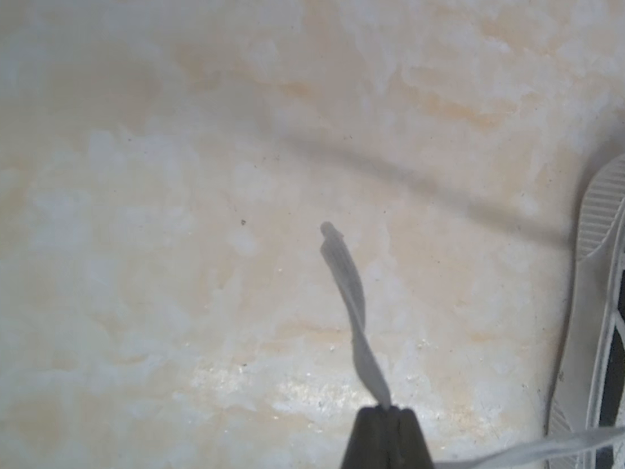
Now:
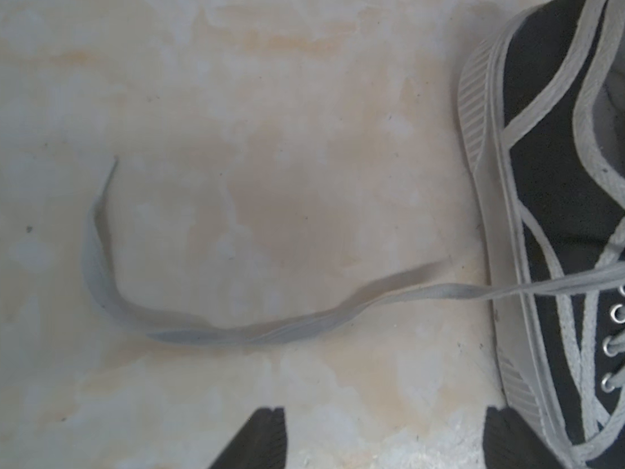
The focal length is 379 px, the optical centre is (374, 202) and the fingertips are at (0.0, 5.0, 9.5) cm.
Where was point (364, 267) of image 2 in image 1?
[471, 310]
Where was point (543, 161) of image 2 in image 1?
out of view
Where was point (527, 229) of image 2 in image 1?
[617, 335]
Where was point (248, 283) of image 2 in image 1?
[385, 301]
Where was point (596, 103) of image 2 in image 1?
out of view
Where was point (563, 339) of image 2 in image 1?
[616, 421]
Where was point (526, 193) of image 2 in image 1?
out of view
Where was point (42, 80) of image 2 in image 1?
[270, 103]
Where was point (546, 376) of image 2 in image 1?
[592, 440]
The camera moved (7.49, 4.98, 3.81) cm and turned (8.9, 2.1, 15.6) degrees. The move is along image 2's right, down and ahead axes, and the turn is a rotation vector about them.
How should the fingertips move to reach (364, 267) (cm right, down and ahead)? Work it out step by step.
Same point in image 1: (471, 310)
Lens distortion: small
With the camera's turn undone = (471, 310) rotated by (-8.9, -2.1, -15.6) degrees = (496, 345)
Shift in x = 496 - 364 = 132 px
Pixels from centre = 496 - 374 = 122 px
Depth = (focal length * move right - pixels from centre * move ahead) / shift = (379 * 7.49 - 122 * 3.81) / 132 = (2838.71 - 464.82) / 132 = 2373.89 / 132 = 18.0 cm
Right of the camera: about -0.5 cm
Down from the camera: about 2.9 cm
From the fingertips = (right, down, depth) - fingertips = (-0.5, 2.9, 18.0) - (0.0, 5.0, 9.5) = (-0.5, -2.1, 8.5) cm
Between the fingers? no
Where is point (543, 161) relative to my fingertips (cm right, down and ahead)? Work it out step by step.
Same point in image 1: out of view, so can't triangulate
Estimated depth: about 15.6 cm
Right of the camera = (x - centre x) * depth / focal length = (543 - 374) * 15.6 / 379 = 7.0 cm
Down from the camera = (y - centre y) * depth / focal length = (161 - 202) * 15.6 / 379 = -1.7 cm
From the fingertips = (right, down, depth) - fingertips = (7.0, -1.7, 15.6) - (0.0, 5.0, 9.5) = (7.0, -6.7, 6.1) cm
Between the fingers? no
